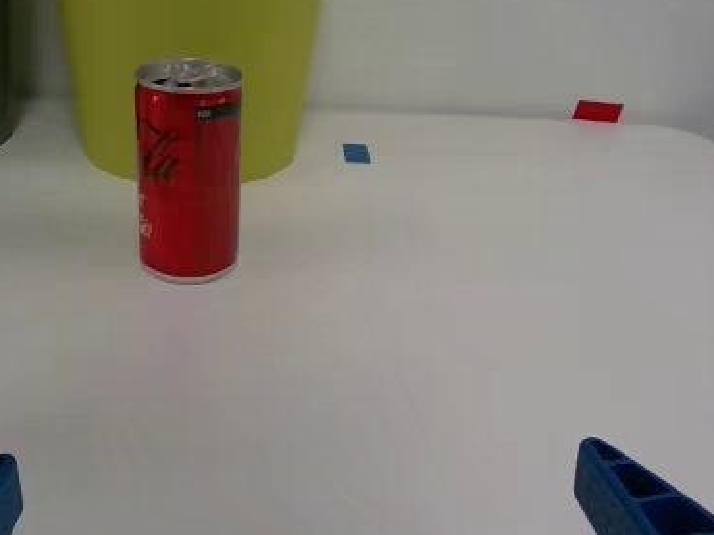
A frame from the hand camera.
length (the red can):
114 millimetres.
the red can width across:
49 millimetres.
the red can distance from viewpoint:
349 millimetres.
